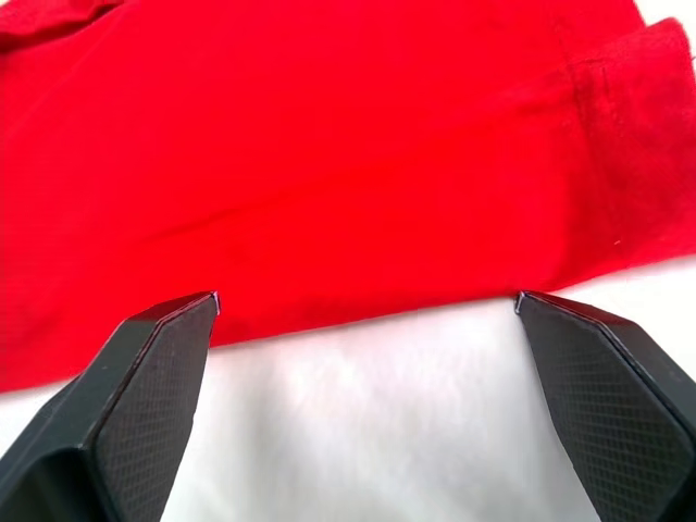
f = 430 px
distance from the surface at 474,361 to the surface at 668,42 (centimeters): 8.4
the surface at 668,42 distance from viewpoint (centimeters): 9.5
depth to the surface at 552,244 (centimeters): 10.0
